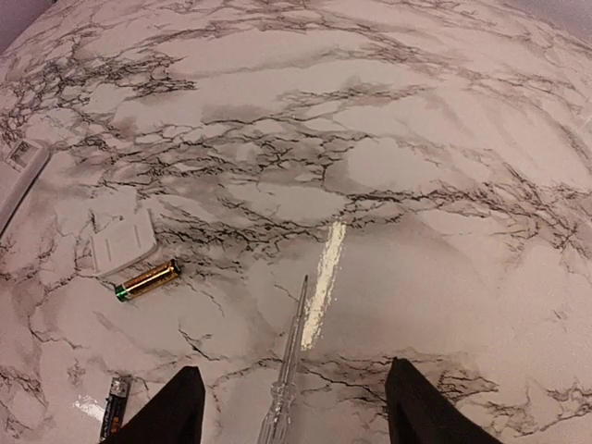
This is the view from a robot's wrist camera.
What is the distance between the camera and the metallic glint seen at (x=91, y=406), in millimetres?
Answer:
It's about 144 mm away.
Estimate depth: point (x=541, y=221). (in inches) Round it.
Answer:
Its depth is about 7 in.
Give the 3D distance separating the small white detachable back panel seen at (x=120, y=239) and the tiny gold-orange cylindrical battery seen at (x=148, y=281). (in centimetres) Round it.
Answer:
About 4 cm apart.
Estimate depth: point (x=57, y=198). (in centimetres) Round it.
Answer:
21 cm or so.
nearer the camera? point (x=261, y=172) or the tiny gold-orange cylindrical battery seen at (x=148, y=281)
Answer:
The tiny gold-orange cylindrical battery seen at (x=148, y=281), I think.
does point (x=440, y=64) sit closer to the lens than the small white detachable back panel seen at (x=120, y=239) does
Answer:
No
